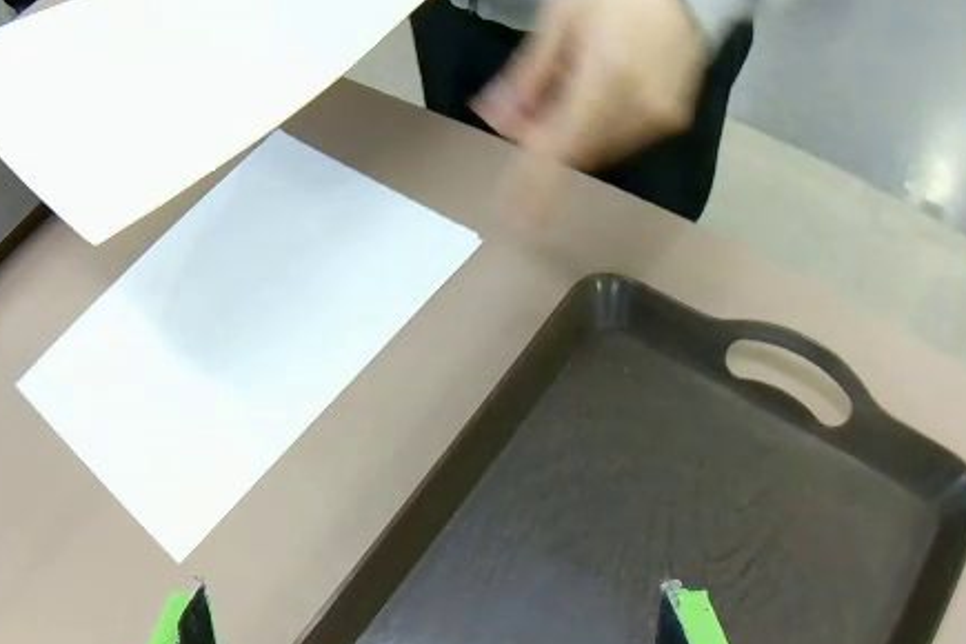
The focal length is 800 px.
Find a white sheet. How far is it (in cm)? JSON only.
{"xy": [178, 387], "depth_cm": 53.0}
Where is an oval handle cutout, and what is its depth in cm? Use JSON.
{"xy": [756, 360], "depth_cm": 46.4}
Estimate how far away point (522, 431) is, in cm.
47.0
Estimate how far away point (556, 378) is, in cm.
48.3
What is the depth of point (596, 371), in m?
0.482
